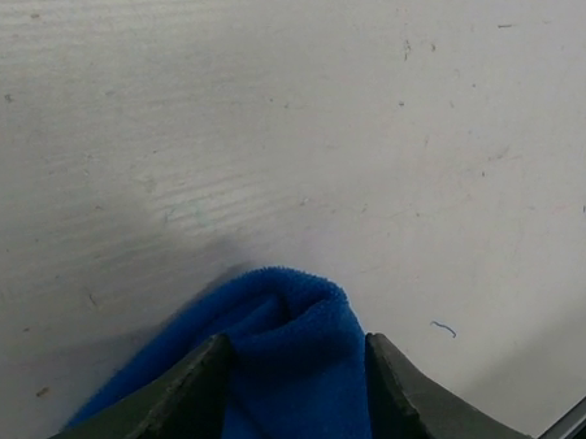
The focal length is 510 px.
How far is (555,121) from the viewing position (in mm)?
265

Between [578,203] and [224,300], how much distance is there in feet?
0.792

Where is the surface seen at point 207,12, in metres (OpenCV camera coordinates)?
(-0.024, -0.059, 0.151)

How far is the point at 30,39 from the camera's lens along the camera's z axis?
129mm

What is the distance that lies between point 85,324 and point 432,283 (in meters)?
0.152

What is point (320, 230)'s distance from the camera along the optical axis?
19.0 cm

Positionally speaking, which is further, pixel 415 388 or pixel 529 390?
pixel 529 390

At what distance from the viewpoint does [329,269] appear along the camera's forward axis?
19.6 cm

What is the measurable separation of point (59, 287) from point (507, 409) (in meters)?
0.276

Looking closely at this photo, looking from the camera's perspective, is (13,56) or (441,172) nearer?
(13,56)

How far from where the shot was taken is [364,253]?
205 millimetres

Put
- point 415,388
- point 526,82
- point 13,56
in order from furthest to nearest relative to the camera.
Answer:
point 526,82
point 13,56
point 415,388

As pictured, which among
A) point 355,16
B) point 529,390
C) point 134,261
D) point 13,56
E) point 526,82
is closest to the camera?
point 13,56

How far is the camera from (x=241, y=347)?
148mm

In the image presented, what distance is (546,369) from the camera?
32.3cm

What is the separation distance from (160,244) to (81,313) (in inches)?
1.17

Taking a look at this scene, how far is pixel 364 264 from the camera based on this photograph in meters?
0.206

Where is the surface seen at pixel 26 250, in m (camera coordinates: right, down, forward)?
(-0.070, 0.008, 0.136)

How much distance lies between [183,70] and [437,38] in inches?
4.25

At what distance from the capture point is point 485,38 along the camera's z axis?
221 millimetres

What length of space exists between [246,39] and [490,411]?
0.833 ft

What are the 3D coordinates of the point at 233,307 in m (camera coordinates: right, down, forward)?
(-0.019, 0.028, 0.163)

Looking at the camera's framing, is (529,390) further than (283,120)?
Yes
